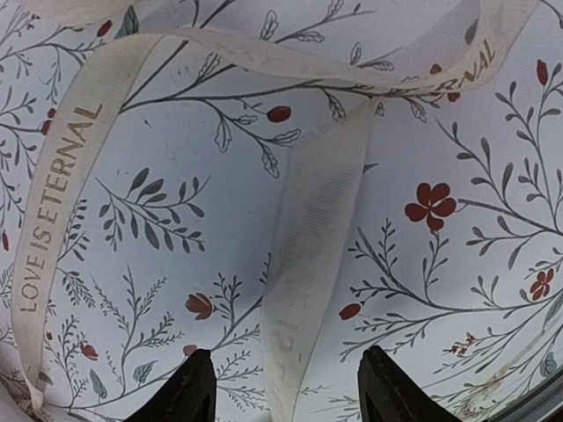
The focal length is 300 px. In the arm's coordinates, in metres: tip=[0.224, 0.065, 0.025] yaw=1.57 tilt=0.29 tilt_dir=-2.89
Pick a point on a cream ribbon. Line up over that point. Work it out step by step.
Cream ribbon: at (327, 158)
Where the gripper would land: (290, 332)
Offset right in the picture: about 0.015 m
Offset up in the picture: about 0.067 m
Picture right, in the arm's axes = (cos(yaw), sin(yaw)) = (cos(1.57), sin(1.57)) = (0.001, 1.000)
Picture up, in the arm's axes = (-sin(yaw), cos(yaw)) = (-1.000, 0.001)
Move = offset right * picture right + offset up * picture up = 0.015 * (0.001, 1.000) + 0.067 * (-1.000, 0.001) = (-0.067, 0.015) m
Goal = tip + move = (0.224, 0.065) + (-0.067, 0.015) = (0.157, 0.080) m
Length of the move = sqrt((-0.067)^2 + 0.015^2) = 0.069 m
Lined up before moving (within 0.02 m)? 0.069 >= 0.02, so no
